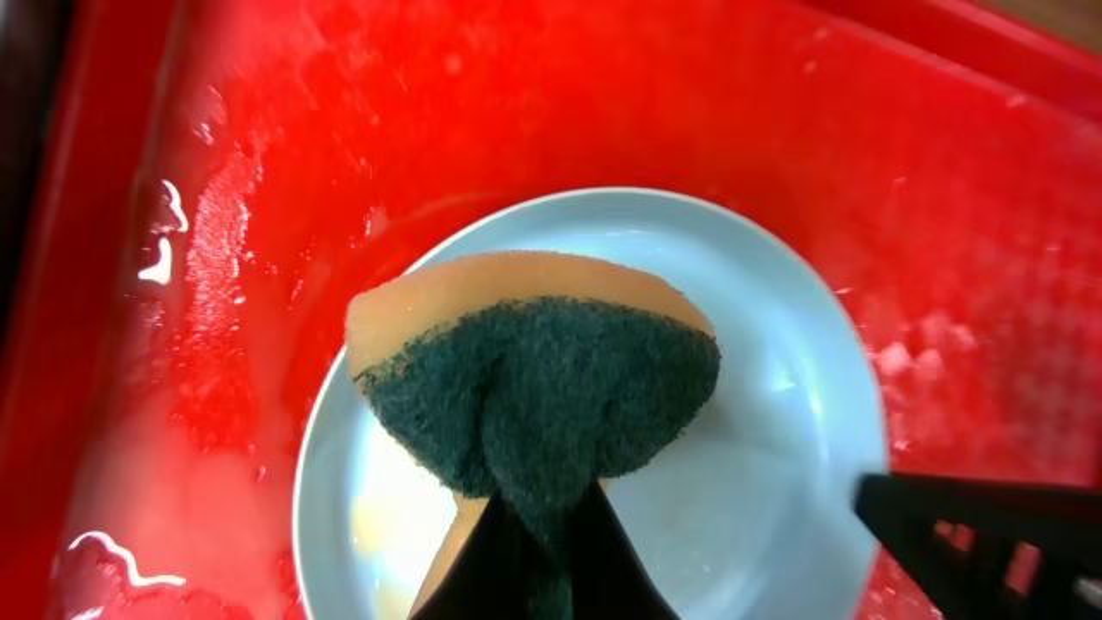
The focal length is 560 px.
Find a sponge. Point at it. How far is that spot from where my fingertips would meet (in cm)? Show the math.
Where the fingertips would meet: pixel (546, 509), depth ≈ 9.5 cm
Sponge: pixel (534, 355), depth ≈ 8.2 cm
Ahead = object depth − fingertip depth = 8.2 − 9.5 = -1.3 cm
Right of the fingertips ≈ -0.2 cm
Down from the fingertips ≈ -2.7 cm
Straight-line distance = √(ahead² + right² + down²) = √((-1.3)² + (-0.2)² + (-2.7)²) = 3.0 cm
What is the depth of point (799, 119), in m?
0.20
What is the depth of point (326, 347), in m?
0.17
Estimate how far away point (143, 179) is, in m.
0.15
